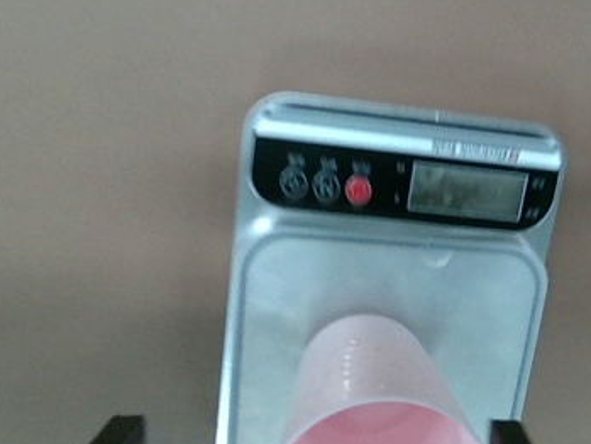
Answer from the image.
What's the length of the vector from the spot at pixel (99, 236) to the scale at (390, 285)? A rough figure will do.
=> About 14 cm.
Next, the distance between the spot at pixel (287, 33) and the spot at pixel (451, 216). A rough figure will do.
=> About 11 cm.
Could you check if the spot at pixel (190, 280) is closer to the camera than 57 cm? (Y/N)
=> Y.
Estimate depth: the scale at (390, 285). A rough figure will do.
=> About 30 cm.
Is the spot at pixel (451, 216) or is the spot at pixel (31, 366) the farther one from the camera?
=> The spot at pixel (31, 366).
Estimate the camera's range to the spot at pixel (564, 185). A rough figure will do.
=> About 31 cm.
Give me the range from the camera to the spot at pixel (166, 95). A rough figure will do.
=> About 30 cm.
